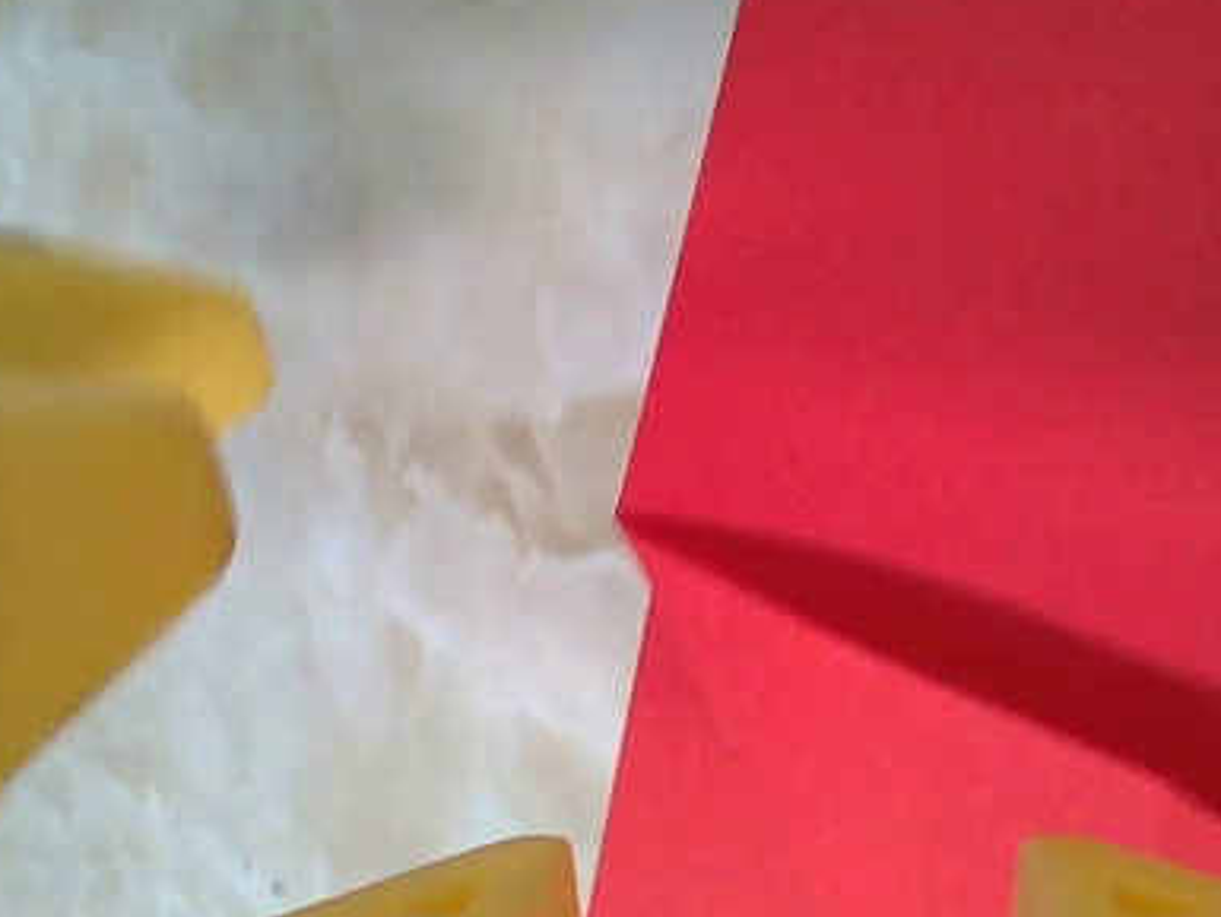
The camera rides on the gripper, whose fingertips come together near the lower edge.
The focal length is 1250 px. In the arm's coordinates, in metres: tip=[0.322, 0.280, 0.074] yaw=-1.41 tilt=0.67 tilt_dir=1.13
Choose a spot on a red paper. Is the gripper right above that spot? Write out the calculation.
Red paper: at (1159, 118)
Where the gripper would land: (1090, 685)
Gap right in the image ≈ 0.006 m
Gap up in the image ≈ 0.064 m
Image right, in the arm's axes = (cos(yaw), sin(yaw)) = (cos(-1.41), sin(-1.41)) = (0.160, -0.987)
Image up, in the arm's axes = (-sin(yaw), cos(yaw)) = (0.987, 0.160)
Move = gap right × image right + gap up × image up = 0.006 × (0.160, -0.987) + 0.064 × (0.987, 0.160) = (0.064, 0.004) m
New position = tip + move = (0.322, 0.280) + (0.064, 0.004) = (0.386, 0.284) m
Length of the move = √(0.064² + 0.004²) = 0.064 m
Lined up (within 0.02 m)? 0.064 ≥ 0.02, so no
